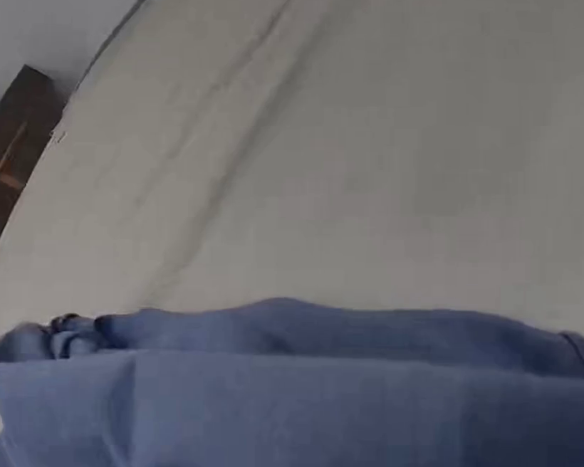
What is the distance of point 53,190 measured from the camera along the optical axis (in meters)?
0.526

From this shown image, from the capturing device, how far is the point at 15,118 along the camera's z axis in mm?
1342

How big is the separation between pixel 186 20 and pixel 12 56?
4.885ft

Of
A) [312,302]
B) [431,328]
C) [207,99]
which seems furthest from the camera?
[207,99]

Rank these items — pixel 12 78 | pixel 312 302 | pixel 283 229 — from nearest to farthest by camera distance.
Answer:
pixel 312 302 < pixel 283 229 < pixel 12 78

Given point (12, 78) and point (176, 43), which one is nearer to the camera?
point (176, 43)

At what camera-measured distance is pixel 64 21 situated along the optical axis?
1.299 m

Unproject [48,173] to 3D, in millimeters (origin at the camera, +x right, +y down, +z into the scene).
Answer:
(-458, -143, 698)

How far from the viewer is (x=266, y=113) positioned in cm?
19.4

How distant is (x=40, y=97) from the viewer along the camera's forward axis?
1.469 metres

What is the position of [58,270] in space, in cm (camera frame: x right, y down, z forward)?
(-19.8, 2.5, 30.7)

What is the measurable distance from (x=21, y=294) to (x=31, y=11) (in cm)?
143.0

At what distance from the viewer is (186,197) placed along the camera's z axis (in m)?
0.203

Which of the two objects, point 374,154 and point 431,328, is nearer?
point 431,328

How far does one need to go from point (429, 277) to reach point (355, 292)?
21 mm

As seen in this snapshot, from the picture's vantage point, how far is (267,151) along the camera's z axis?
0.175m

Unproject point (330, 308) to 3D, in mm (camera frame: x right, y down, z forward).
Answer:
(11, 20, 109)

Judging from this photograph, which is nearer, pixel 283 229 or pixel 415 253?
pixel 415 253

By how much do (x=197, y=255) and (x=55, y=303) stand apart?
17.5cm

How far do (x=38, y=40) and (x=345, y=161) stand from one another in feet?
5.744

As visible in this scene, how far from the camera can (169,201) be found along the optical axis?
215 millimetres

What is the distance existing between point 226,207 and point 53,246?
0.286 m

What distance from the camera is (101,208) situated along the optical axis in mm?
299
